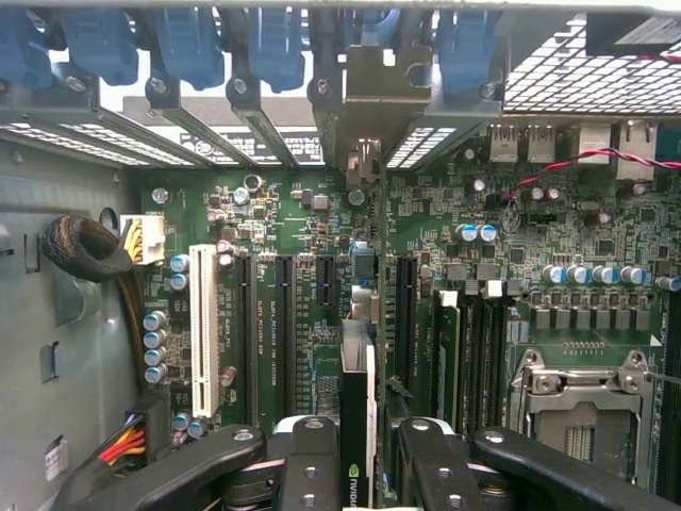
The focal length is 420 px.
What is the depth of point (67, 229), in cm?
15.5
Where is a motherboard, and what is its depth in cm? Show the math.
Position in the image: (524, 306)
Edges: (145, 272), (668, 322)
Span in the image = √((668 − 145)² + (322 − 272)²) = 525 px
Actual span ≈ 27.4 cm
Depth = focal length × actual span ÷ span in the image = 420 × 27.4 ÷ 525 = 21.9 cm
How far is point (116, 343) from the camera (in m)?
0.204
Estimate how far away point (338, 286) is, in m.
0.216
